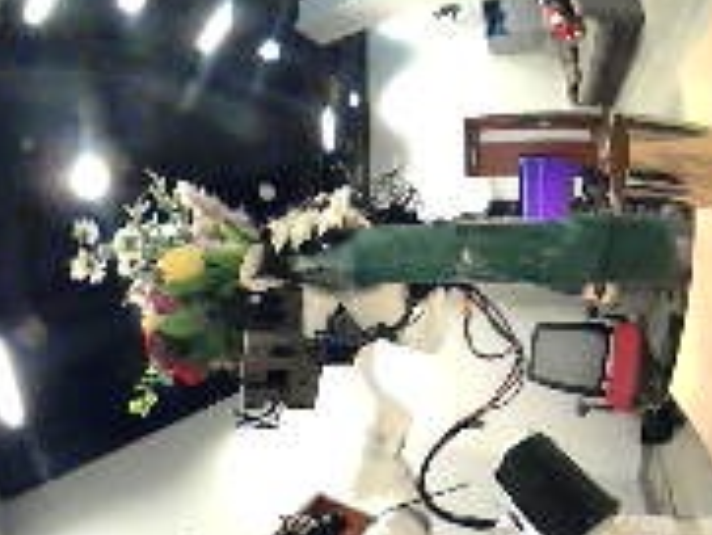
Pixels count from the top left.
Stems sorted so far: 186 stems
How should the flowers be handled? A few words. Gently, without crushing the petals
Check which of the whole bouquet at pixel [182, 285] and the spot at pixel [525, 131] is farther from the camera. spot at pixel [525, 131]
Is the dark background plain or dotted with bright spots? It is dotted with bright white spots of light.
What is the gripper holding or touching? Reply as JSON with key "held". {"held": null}
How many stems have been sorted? So far, 186 stems have been sorted.
